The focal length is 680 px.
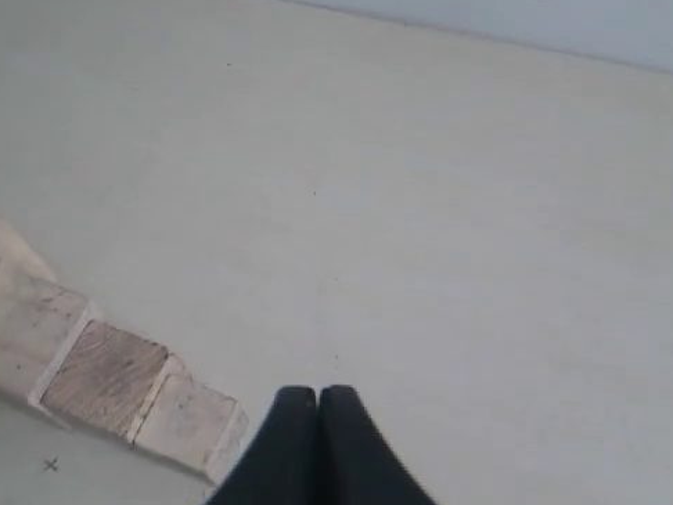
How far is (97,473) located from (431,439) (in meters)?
0.18

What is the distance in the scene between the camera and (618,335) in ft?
1.28

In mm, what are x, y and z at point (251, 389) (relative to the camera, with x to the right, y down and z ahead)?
(-48, 77, 381)

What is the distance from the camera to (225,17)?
52.5 cm

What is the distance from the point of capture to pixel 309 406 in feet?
0.35

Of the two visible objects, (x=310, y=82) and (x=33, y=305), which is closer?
(x=33, y=305)

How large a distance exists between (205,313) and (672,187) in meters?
0.30

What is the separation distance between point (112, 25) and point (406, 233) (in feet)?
0.95

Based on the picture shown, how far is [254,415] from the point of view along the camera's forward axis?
0.37 metres

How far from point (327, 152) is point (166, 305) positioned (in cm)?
14.7

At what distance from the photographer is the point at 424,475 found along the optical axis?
35.8 cm

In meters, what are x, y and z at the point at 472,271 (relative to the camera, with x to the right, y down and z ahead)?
(0.082, 0.012, 0.414)

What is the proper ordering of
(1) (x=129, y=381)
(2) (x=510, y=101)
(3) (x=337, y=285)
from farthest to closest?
(2) (x=510, y=101)
(3) (x=337, y=285)
(1) (x=129, y=381)

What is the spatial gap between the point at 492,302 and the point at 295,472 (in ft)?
1.08

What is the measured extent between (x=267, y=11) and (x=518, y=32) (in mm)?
188

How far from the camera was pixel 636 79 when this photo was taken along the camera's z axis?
482mm

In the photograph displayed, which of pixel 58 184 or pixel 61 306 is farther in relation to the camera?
pixel 58 184

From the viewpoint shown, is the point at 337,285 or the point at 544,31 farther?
the point at 544,31

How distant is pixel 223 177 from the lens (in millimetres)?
452

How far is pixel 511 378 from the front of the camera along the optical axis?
381mm

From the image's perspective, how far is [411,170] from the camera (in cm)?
45.1

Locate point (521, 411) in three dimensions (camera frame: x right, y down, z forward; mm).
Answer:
(99, 85, 372)

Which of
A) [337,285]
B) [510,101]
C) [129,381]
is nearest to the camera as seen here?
[129,381]
